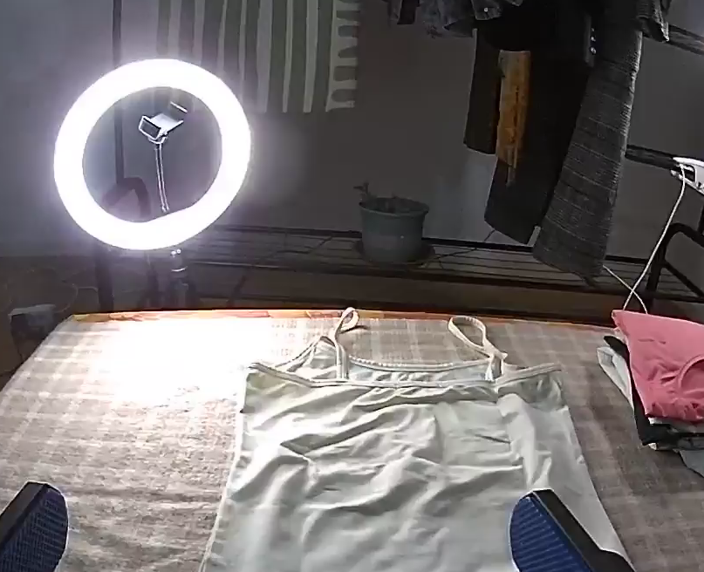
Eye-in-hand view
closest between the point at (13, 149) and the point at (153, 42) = The point at (153, 42).
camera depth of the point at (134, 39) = 98.0 cm.
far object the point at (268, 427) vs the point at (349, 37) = The point at (349, 37).
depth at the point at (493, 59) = 103.9 cm.
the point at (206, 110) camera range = 66.6 cm.
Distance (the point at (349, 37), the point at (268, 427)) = 79.7 cm.
